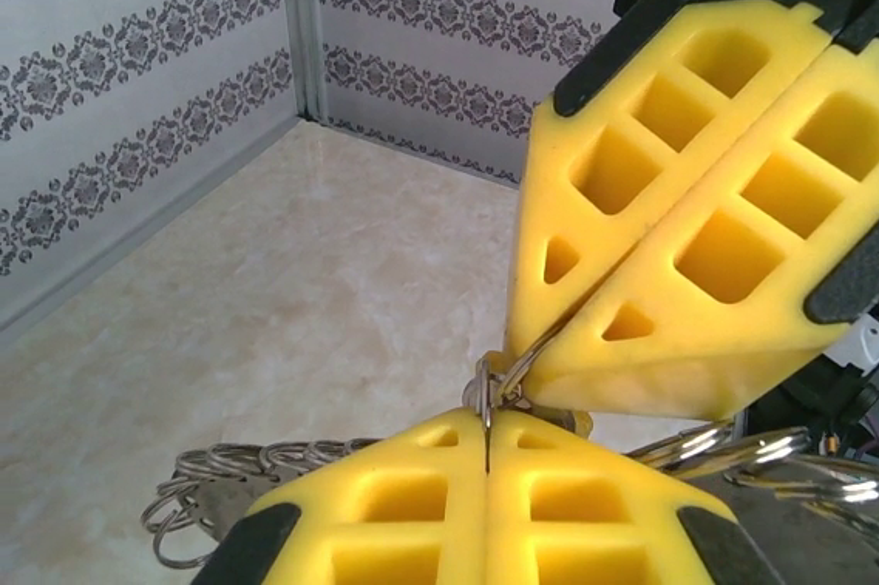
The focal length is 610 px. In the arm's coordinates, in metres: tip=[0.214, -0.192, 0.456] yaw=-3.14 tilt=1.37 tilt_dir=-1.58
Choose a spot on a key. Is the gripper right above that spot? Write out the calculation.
Key: pixel (487, 400)
Where the gripper would land: (489, 441)
Offset right in the image ≈ -0.001 m
Offset up in the image ≈ 0.001 m
Image right, in the arm's axes = (cos(yaw), sin(yaw)) = (cos(-3.14), sin(-3.14)) = (-1.000, -0.002)
Image up, in the arm's axes = (-sin(yaw), cos(yaw)) = (0.002, -1.000)
Move = offset right × image right + offset up × image up = -0.001 × (-1.000, -0.002) + 0.001 × (0.002, -1.000) = (0.001, -0.001) m
Goal = tip + move = (0.214, -0.192) + (0.001, -0.001) = (0.215, -0.193) m
Distance to move = √(0.001² + (-0.001)²) = 0.001 m
Lined up (within 0.02 m)? 0.001 < 0.02, so yes
